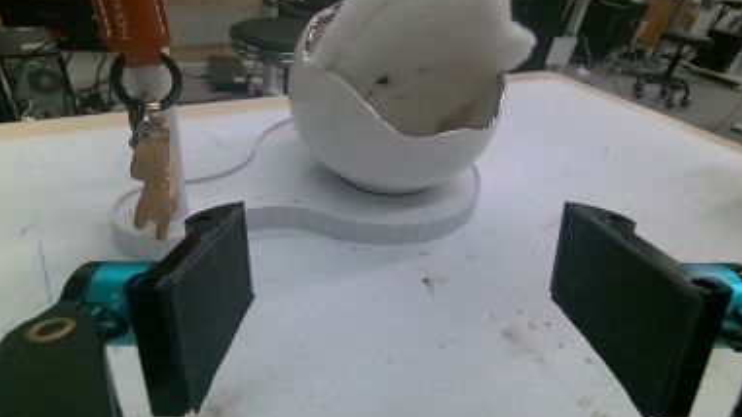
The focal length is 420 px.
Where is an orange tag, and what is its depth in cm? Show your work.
Position in the image: (131, 14)
Opposite edges: (100, 33), (167, 19)
Size in the image = √((167 − 100)² + (33 − 19)²) = 68 px
Actual size ≈ 2.7 cm
Distance from the camera = focal length × actual size ÷ size in the image = 420 × 2.7 ÷ 68 = 16.7 cm
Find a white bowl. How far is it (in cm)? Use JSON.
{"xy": [394, 162], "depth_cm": 24.0}
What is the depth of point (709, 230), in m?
0.339
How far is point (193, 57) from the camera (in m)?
2.246
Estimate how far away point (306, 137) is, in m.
0.259
